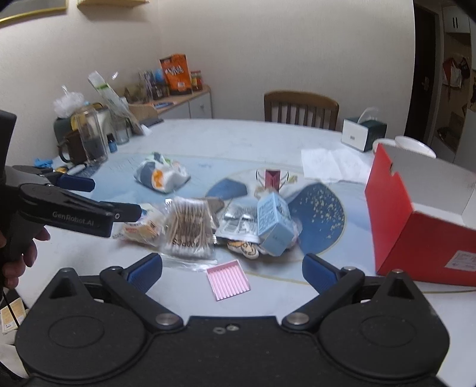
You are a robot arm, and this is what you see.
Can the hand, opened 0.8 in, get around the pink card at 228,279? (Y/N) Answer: N
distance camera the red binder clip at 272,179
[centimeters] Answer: I'd say 34.6 cm.
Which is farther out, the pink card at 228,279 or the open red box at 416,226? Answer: The pink card sits farther back.
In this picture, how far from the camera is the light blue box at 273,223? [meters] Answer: Depth: 0.246 m.
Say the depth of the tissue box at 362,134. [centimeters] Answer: About 51.2 cm from the camera.
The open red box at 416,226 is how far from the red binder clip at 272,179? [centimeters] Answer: About 22.6 cm apart.
